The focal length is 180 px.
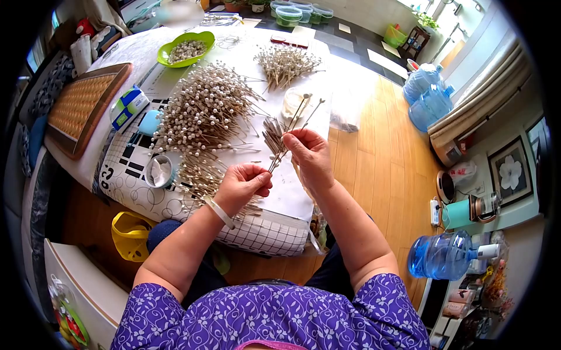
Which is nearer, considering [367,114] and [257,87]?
[257,87]

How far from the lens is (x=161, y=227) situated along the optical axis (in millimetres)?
312

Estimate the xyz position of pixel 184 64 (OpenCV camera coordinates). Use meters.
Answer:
(-0.334, -0.393, 0.496)

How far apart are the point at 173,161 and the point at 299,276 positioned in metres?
0.694

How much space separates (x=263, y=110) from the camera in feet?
1.567

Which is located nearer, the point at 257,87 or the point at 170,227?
the point at 170,227

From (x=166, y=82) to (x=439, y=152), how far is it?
172.3cm

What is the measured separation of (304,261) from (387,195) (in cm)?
59.4

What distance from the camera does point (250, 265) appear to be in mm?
706

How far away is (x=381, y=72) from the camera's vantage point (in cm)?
129.6

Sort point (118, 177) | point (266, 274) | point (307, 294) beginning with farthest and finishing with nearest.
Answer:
point (266, 274)
point (118, 177)
point (307, 294)

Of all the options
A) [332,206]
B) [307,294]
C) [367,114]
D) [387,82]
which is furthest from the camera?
[387,82]

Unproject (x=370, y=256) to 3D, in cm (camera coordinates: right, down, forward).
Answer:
(17.1, 15.5, 27.1)

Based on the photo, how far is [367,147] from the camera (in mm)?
966

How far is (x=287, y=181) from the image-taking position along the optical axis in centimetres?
42.9

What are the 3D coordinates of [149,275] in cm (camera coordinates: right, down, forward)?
(-21.6, 17.6, 20.9)

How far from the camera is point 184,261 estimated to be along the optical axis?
0.819 feet

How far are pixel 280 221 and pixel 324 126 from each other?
11.91 inches

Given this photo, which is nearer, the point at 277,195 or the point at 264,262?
the point at 277,195

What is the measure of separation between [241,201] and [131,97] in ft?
1.642

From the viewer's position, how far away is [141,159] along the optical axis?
0.397 metres

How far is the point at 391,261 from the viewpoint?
259mm

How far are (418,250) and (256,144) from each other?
101.7 cm
